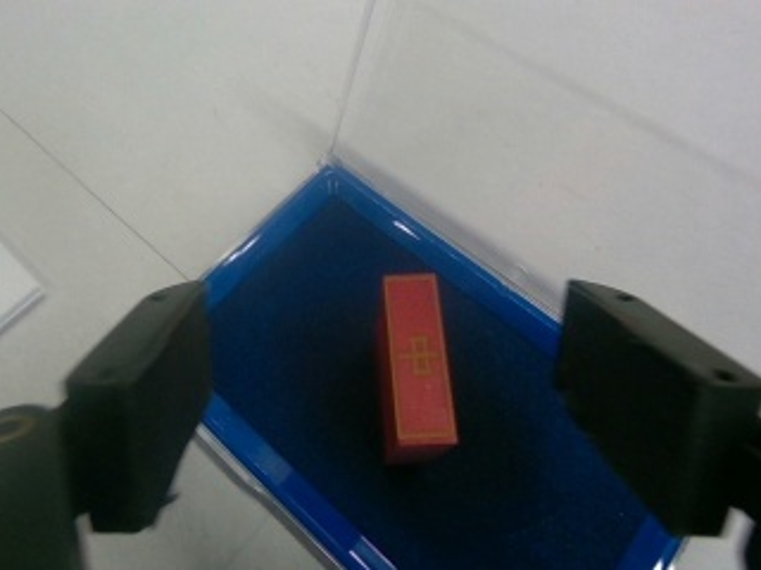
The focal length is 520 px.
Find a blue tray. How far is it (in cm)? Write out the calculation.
Position in the image: (521, 504)
Edge pixels: (318, 540), (543, 315)
Size in pixels = √((543 - 318)² + (540 - 315)²) = 318 px
True size ≈ 8.1 cm
Depth = focal length · true size / size in pixels = 520 · 8.1 / 318 = 13.2 cm
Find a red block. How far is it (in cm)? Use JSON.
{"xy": [417, 390], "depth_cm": 9.7}
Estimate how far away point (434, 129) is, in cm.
18.9
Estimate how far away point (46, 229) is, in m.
0.175
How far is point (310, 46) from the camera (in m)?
0.209
